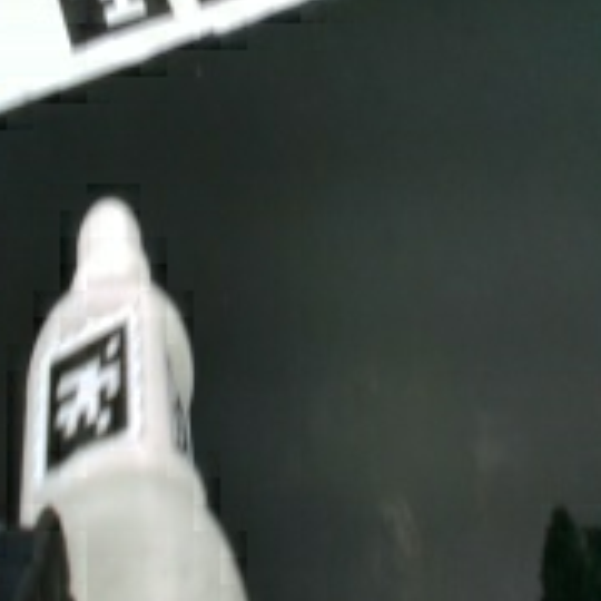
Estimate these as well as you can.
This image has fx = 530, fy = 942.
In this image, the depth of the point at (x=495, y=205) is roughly 9.3 inches.
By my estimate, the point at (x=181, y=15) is 9.6 inches from the camera.
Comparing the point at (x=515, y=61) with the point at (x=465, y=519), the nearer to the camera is the point at (x=465, y=519).
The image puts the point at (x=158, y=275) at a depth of 7.4 inches.
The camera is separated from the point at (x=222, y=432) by 6.8 inches.
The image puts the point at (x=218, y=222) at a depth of 8.0 inches.
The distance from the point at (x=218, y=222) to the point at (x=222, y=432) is 2.1 inches.
